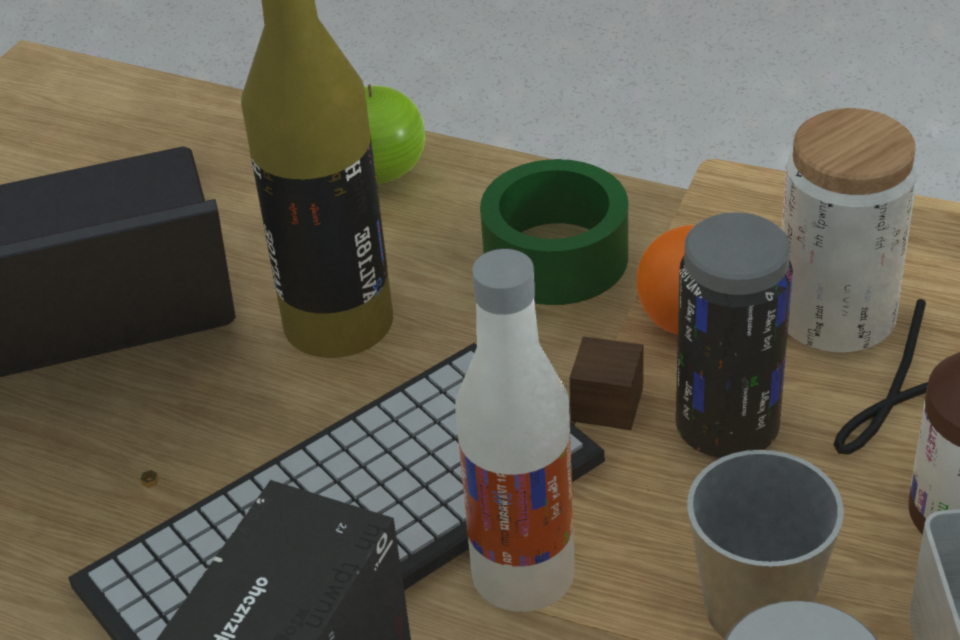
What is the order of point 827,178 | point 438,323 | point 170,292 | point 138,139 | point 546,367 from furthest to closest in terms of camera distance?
point 138,139 → point 438,323 → point 170,292 → point 827,178 → point 546,367

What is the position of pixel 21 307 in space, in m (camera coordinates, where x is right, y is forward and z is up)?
(-0.281, 1.032, 0.008)

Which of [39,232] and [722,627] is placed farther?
[39,232]

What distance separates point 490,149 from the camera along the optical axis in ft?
4.233

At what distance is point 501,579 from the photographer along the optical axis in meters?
0.943

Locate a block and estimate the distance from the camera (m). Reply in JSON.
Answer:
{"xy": [606, 383], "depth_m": 1.037}

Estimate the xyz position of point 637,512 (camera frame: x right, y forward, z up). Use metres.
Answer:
(0.094, 1.009, -0.115)

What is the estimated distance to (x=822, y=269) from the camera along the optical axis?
1.051 m

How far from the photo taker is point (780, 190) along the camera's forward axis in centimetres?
123.0

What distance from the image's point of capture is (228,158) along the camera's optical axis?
4.272ft

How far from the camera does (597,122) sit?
7.789 feet

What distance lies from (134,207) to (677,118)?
1262 mm

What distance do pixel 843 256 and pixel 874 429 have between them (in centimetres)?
10.8

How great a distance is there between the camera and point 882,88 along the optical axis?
2.394m

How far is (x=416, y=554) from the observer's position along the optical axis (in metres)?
0.977

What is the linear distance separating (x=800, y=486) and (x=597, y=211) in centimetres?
33.1

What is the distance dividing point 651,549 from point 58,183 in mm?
558

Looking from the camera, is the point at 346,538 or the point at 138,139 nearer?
the point at 346,538
